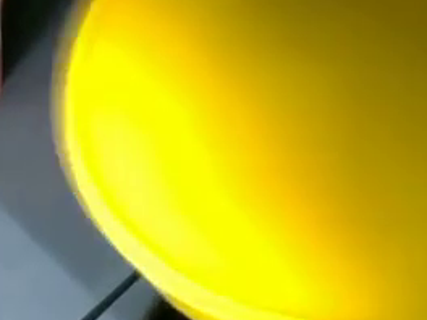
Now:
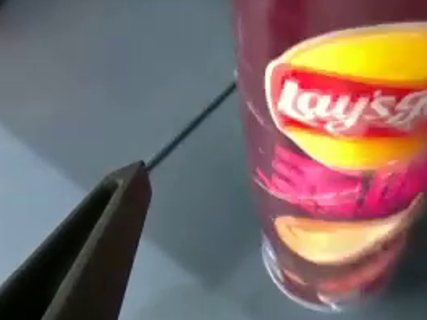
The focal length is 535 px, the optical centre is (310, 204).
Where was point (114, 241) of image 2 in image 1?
on the gripper
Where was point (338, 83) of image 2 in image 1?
moved
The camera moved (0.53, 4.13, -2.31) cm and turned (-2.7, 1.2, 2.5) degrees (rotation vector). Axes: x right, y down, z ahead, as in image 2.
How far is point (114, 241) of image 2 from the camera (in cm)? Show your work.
Match in image 1: it moves with the camera, so can't triangulate
Estimated depth: about 10.2 cm
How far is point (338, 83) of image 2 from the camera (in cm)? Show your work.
Match in image 1: it moved, so can't triangulate
Estimated depth: about 10.6 cm
